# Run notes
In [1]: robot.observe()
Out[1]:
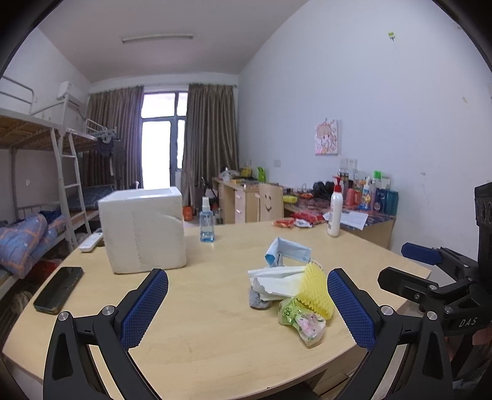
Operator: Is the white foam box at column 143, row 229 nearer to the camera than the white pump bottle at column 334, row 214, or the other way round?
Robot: The white foam box sits closer.
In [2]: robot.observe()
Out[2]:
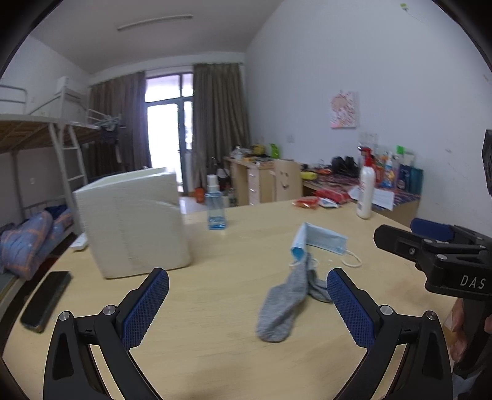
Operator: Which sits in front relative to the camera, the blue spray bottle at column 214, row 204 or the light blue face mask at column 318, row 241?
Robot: Looks like the light blue face mask.
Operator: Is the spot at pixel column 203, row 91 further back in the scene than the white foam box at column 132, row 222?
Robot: yes
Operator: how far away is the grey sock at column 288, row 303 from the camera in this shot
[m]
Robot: 0.185 m or so.
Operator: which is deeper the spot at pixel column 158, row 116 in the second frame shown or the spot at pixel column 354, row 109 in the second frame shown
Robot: the spot at pixel column 158, row 116 in the second frame shown
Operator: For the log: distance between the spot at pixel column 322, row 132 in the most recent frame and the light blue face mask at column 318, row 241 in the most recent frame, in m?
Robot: approx 1.515 m
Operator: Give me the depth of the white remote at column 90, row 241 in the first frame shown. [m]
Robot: I'd say 0.422 m.
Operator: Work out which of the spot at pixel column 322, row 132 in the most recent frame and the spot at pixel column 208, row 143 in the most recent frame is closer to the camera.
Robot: Pretty sure it's the spot at pixel column 322, row 132 in the most recent frame.
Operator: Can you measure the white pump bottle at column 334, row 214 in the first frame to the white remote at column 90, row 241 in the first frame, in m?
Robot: I'd say 0.770 m.
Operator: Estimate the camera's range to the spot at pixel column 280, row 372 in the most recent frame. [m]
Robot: Depth: 0.130 m.
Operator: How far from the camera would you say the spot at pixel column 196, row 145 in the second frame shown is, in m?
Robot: Its depth is about 3.274 m.
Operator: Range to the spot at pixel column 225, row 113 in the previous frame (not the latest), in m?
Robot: It's about 3.449 m away.
